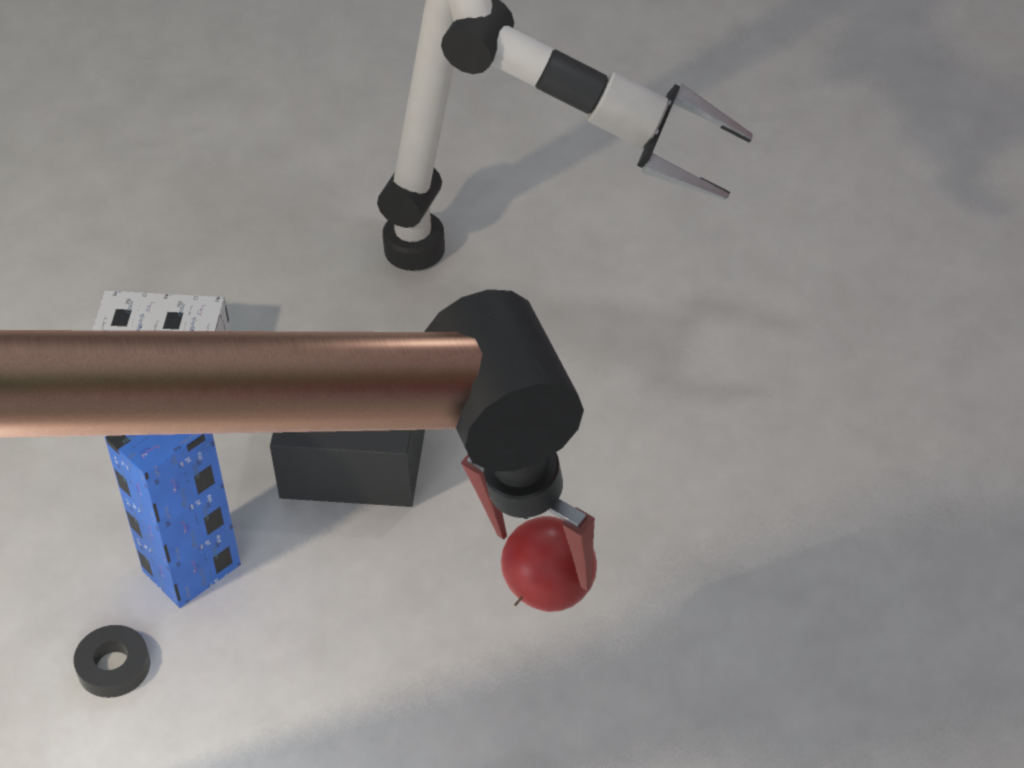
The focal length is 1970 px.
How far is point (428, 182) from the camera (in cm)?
211.0
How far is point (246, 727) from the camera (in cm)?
181.0
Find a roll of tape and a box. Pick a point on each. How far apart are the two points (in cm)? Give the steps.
Roll of tape: pixel (118, 676), depth ≈ 182.7 cm
Box: pixel (176, 510), depth ≈ 180.4 cm
Difference across the image ≈ 16.6 cm
Depth difference = 182.7 − 180.4 = 2.3 cm
Total distance = √(difference across the image² + depth difference²) = √(16.6² + 2.3²) = 16.8 cm
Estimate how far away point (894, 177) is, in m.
2.268
